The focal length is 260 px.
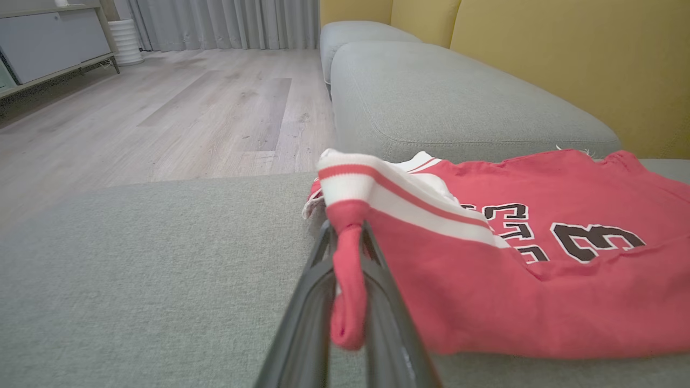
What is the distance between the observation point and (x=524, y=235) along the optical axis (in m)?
0.21

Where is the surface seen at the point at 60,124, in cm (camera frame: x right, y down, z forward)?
(-149.6, -42.6, 130.7)

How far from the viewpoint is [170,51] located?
2930mm

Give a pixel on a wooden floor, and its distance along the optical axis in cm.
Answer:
(161, 108), 149.5 cm

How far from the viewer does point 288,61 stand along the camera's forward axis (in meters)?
2.52

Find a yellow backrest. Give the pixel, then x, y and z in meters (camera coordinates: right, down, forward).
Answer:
(566, 53), at (0.613, -0.419, 0.696)

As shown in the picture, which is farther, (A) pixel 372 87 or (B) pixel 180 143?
(B) pixel 180 143

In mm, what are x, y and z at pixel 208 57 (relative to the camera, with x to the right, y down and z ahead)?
(-1391, -1513, 2646)

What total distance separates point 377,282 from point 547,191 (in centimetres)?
28.3

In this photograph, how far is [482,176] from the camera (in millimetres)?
300

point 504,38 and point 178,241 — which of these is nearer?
point 178,241

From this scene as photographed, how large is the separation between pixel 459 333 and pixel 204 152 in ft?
3.92

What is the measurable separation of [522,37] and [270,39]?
2930 mm

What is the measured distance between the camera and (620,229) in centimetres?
21.5

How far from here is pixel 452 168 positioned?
30.7 centimetres

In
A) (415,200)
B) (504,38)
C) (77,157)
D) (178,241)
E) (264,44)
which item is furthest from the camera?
(264,44)

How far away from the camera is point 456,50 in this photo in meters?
1.27

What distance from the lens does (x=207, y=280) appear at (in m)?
0.18

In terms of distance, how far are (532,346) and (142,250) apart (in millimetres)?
270
